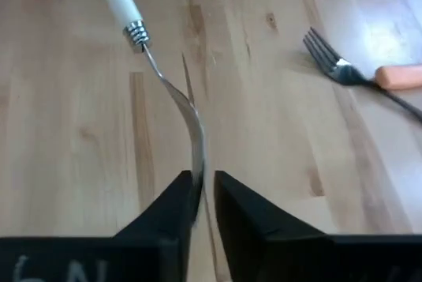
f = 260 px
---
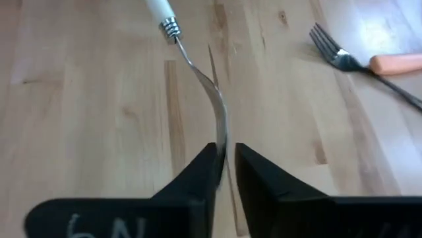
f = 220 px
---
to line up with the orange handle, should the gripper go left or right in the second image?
Right
